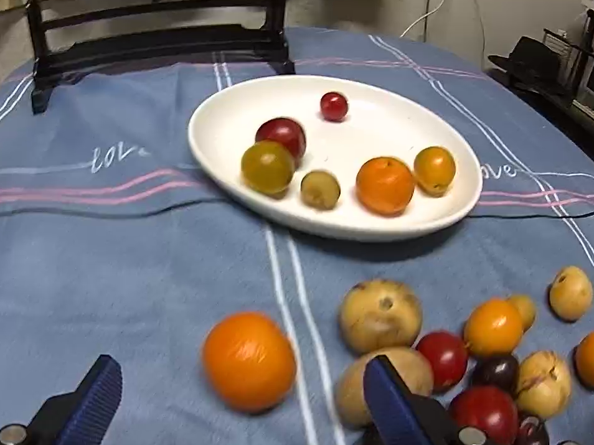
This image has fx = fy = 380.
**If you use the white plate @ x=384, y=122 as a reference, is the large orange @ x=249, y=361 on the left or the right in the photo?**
left

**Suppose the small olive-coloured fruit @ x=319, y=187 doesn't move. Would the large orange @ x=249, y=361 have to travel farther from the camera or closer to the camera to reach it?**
farther

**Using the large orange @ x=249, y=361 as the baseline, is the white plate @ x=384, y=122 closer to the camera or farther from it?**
farther

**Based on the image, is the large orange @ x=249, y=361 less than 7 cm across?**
yes

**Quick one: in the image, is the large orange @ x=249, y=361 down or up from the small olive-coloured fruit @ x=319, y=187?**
down

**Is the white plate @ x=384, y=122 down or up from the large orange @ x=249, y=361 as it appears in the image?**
up

